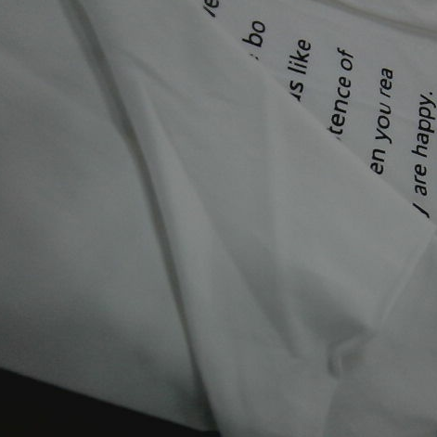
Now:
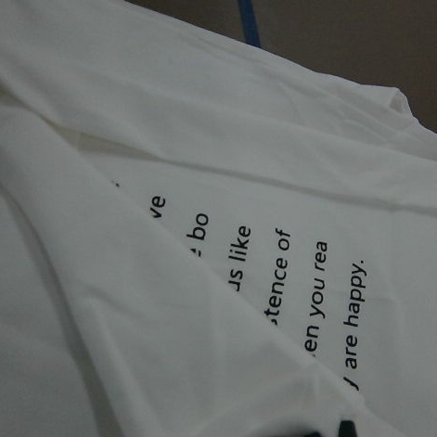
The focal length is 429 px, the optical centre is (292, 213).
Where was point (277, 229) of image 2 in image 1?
[339, 49]
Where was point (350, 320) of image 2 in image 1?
[418, 150]
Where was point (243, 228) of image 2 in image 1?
[303, 42]
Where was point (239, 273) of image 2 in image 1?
[300, 85]
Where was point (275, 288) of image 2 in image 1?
[338, 105]
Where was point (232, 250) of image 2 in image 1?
[291, 61]
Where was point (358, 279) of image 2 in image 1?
[427, 111]
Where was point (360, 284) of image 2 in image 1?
[429, 115]
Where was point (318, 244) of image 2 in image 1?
[383, 71]
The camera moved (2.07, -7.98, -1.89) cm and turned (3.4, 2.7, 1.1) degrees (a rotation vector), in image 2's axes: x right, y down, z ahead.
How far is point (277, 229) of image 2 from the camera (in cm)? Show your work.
Same point in image 1: (339, 49)
Lens distortion: small
Without the rotation = (339, 49) rotated by (-3.4, -2.7, -1.1) degrees = (315, 77)
Parallax in y = 77 - 229 = -152 px
Pixels from centre = 77 - 213 = -136 px
Depth = (focal length · move down - pixels from centre · move ahead) / parallax = (429 · (-7.98) - (-136) · (-1.89)) / (-152) = (-3423.42 - 257.04) / (-152) = -3680.46 / (-152) = 24.2 cm
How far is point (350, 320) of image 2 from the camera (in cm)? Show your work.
Same point in image 1: (418, 150)
Lens distortion: small
Without the rotation = (418, 150) rotated by (-3.4, -2.7, -1.1) degrees = (395, 174)
Parallax in y = 174 - 320 = -146 px
Pixels from centre = 174 - 213 = -39 px
Depth = (focal length · move down - pixels from centre · move ahead) / parallax = (429 · (-7.98) - (-39) · (-1.89)) / (-146) = (-3423.42 - 73.71) / (-146) = -3497.13 / (-146) = 24.0 cm
